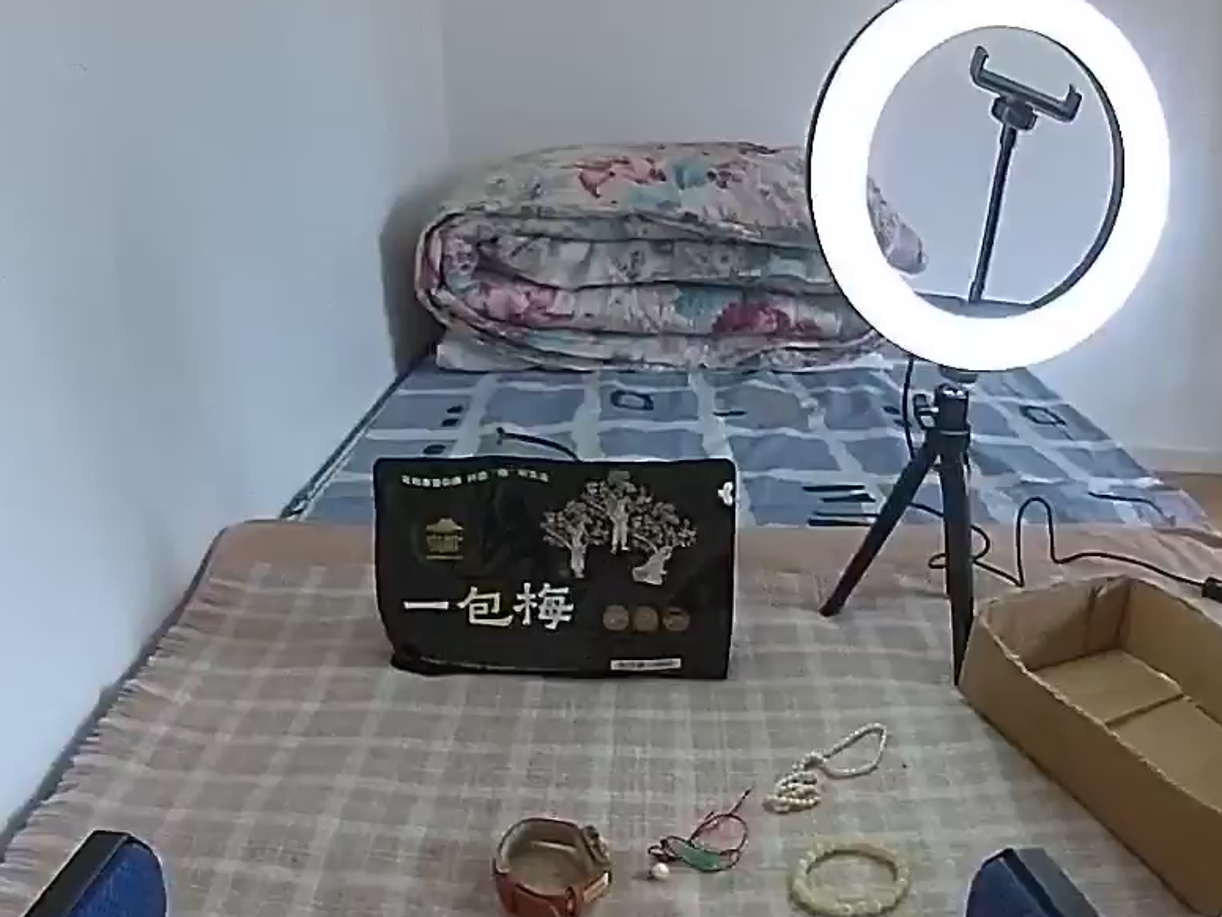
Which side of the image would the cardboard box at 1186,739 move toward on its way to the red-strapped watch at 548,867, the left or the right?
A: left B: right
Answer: A
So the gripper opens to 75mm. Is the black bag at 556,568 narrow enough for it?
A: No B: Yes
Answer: A
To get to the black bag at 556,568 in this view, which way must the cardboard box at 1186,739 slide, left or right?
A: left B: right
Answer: A
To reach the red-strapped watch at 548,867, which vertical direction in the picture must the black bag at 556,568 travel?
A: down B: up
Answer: A
